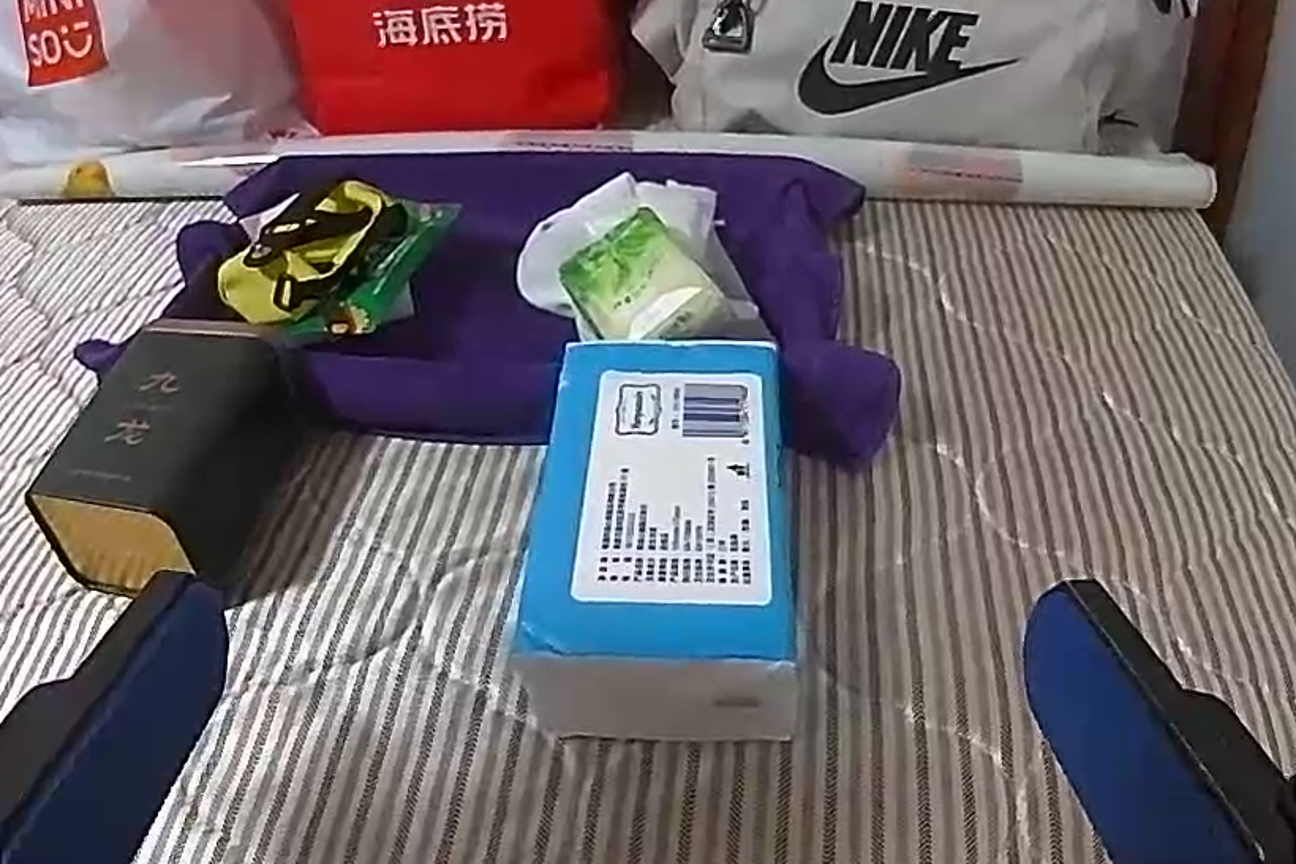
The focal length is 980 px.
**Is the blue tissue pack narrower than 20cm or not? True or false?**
true

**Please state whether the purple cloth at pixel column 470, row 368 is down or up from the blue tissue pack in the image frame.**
up

